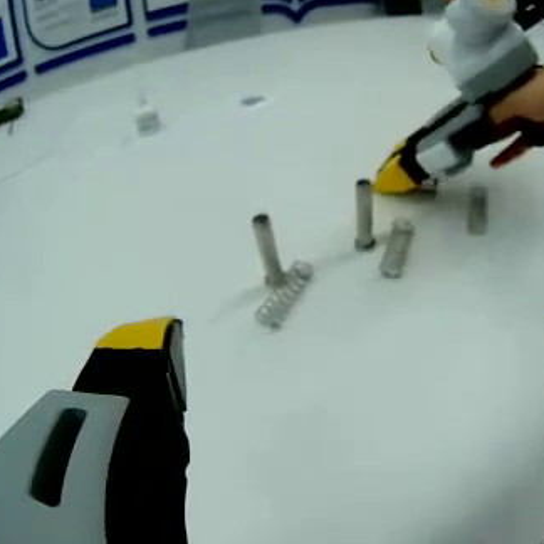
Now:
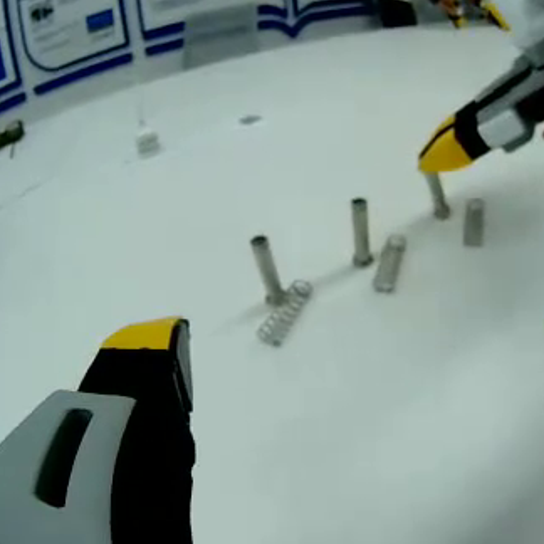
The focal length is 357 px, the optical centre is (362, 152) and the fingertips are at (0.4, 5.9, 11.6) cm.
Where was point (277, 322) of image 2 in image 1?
[276, 303]
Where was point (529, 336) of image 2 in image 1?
[531, 329]
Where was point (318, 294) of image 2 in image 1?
[319, 277]
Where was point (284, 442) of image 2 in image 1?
[282, 430]
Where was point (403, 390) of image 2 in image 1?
[405, 378]
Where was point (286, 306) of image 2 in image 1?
[286, 288]
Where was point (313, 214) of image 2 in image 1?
[316, 193]
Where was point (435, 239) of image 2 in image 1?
[440, 225]
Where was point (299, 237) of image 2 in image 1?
[302, 215]
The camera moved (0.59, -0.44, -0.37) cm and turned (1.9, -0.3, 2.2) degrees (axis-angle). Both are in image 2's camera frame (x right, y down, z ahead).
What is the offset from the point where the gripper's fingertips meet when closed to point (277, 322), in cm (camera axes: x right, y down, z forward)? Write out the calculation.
In image 1: (276, 303)
Lens distortion: too large to triangulate
Depth ~ 21.6 cm
Right of the camera ~ -5.7 cm
Down from the camera ~ 11.4 cm
Offset = (right, down, depth) - fingertips = (-5.7, 11.4, 21.6) - (0.4, 5.9, 11.6) = (-6.1, 5.5, 10.0) cm
Between the fingers? no
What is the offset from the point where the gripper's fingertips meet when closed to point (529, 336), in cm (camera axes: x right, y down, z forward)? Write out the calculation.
In image 1: (531, 329)
Lens distortion: noticeable, but triangulation still works here
With the camera's turn undone = (531, 329) rotated by (-1.9, 0.3, -2.2) degrees = (543, 338)
Disparity in x = 543 - 529 = 14 px
Pixels from centre = 543 - 362 = 181 px
Depth = (focal length * move right - pixels from centre * move ahead) / disparity = (357 * 0.59 - 181 * (-0.37)) / 14 = (210.63 - (-66.97)) / 14 = 277.6 / 14 = 19.8 cm
Right of the camera ~ 11.2 cm
Down from the camera ~ 12.3 cm
Offset = (right, down, depth) - fingertips = (11.2, 12.3, 19.8) - (0.4, 5.9, 11.6) = (10.8, 6.4, 8.2) cm
Between the fingers? no
